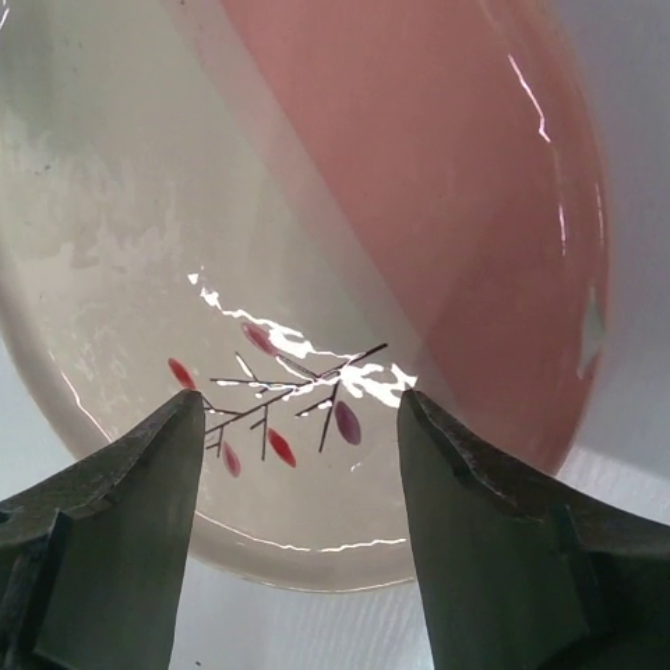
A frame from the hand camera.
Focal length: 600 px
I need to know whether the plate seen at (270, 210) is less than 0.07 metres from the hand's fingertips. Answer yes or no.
Yes
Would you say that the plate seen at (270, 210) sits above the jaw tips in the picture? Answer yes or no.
Yes
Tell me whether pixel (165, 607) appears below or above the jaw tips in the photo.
Below
